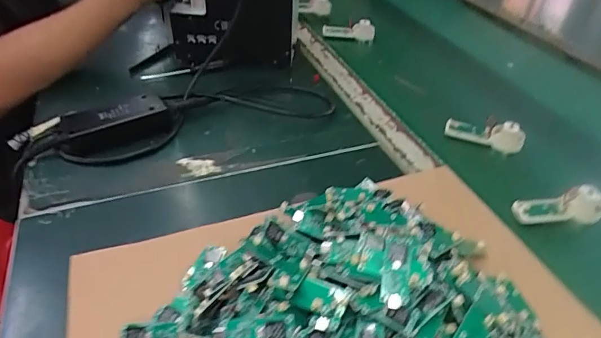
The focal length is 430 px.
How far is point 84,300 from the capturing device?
0.424m

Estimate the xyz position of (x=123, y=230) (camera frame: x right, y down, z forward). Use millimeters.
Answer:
(-190, 66, 463)

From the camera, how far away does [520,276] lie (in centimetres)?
38.0

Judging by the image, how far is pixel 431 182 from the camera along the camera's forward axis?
0.471m

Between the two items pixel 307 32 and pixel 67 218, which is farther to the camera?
pixel 307 32

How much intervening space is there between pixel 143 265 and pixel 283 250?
0.527ft

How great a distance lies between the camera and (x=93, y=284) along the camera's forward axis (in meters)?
0.417

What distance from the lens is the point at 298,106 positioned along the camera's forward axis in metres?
0.544

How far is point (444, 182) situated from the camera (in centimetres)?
47.5

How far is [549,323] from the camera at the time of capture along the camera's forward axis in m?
0.351

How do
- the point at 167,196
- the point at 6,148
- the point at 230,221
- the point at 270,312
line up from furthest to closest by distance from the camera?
the point at 6,148
the point at 167,196
the point at 230,221
the point at 270,312

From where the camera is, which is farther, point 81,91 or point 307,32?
point 307,32

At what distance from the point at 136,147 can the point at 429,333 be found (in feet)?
1.195

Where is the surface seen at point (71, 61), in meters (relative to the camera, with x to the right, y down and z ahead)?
(-0.346, -0.163, 0.652)

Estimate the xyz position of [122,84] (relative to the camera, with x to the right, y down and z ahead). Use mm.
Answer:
(-264, -126, 642)

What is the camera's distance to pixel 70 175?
0.457 m

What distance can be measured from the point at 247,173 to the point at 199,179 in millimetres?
52

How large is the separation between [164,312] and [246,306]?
2.91 inches

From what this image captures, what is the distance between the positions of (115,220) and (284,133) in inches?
8.44

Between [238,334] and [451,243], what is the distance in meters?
0.186

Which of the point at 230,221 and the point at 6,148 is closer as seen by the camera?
the point at 230,221

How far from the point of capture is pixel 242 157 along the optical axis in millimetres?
489

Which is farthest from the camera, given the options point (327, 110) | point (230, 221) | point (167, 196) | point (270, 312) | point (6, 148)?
point (6, 148)
